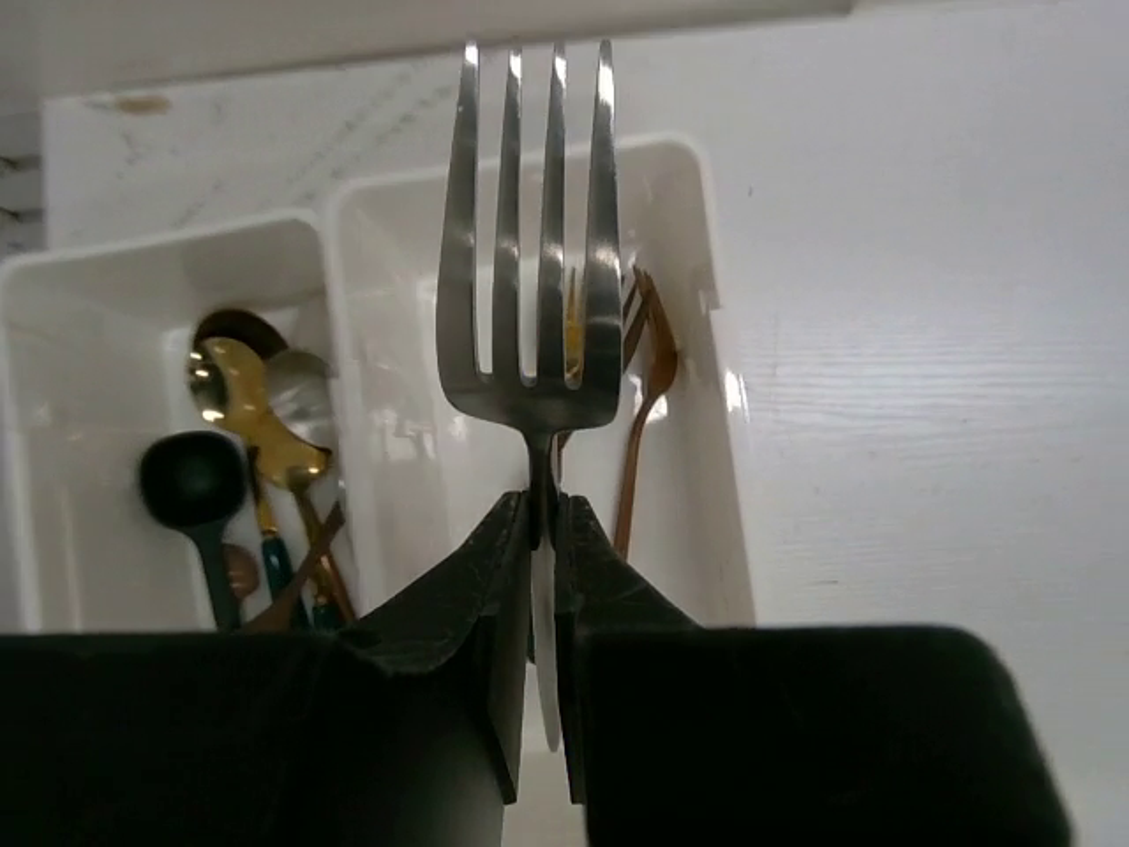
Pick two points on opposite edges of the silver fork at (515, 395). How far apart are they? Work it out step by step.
Real span ≈ 3.1 cm
Opposite edges: (447, 395), (618, 395)
Span in pixels = 618 - 447 = 171 px
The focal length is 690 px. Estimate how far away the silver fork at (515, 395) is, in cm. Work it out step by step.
Depth = focal length · real span / span in pixels = 690 · 3.1 / 171 = 12.5 cm
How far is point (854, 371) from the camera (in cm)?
32.9
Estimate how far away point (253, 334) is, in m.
0.33
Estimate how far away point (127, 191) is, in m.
0.36
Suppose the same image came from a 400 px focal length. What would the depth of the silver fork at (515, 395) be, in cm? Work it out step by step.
Depth = focal length · real span / span in pixels = 400 · 3.1 / 171 = 7.3 cm
